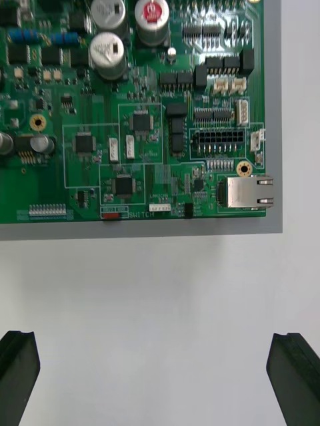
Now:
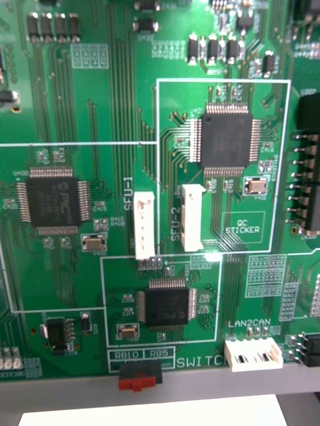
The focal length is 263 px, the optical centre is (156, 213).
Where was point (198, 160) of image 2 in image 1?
[132, 129]
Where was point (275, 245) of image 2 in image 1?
[164, 161]
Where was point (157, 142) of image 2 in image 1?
[118, 123]
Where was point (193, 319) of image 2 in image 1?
[134, 192]
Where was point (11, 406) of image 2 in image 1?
[59, 235]
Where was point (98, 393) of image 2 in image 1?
[95, 229]
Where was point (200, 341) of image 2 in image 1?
[138, 204]
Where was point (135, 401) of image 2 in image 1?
[111, 235]
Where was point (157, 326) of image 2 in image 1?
[120, 195]
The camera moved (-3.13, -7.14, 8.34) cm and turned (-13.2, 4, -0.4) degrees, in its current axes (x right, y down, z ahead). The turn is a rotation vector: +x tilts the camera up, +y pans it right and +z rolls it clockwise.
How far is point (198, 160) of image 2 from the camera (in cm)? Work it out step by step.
In image 1: (132, 129)
Lens distortion: small
Corrected for the turn = (132, 129) rotated by (13.2, -4, 0.4) degrees = (110, 54)
Parallax in y = 54 − 160 = -106 px
Pixels from centre = 54 − 213 = -159 px
Depth = (focal length × move down − pixels from centre × move ahead) / parallax = (263 × (-7.14) − (-159) × 8.34) / (-106) = (-1877.82 − (-1326.06)) / (-106) = -551.76 / (-106) = 5.2 cm
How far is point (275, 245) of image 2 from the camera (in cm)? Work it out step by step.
In image 1: (164, 161)
Lens distortion: small
Corrected for the turn = (164, 161) rotated by (13.2, -4, 0.4) degrees = (146, 94)
Parallax in y = 94 − 245 = -151 px
Pixels from centre = 94 − 213 = -119 px
Depth = (focal length × move down − pixels from centre × move ahead) / parallax = (263 × (-7.14) − (-119) × 8.34) / (-151) = (-1877.82 − (-992.46)) / (-151) = -885.36 / (-151) = 5.9 cm
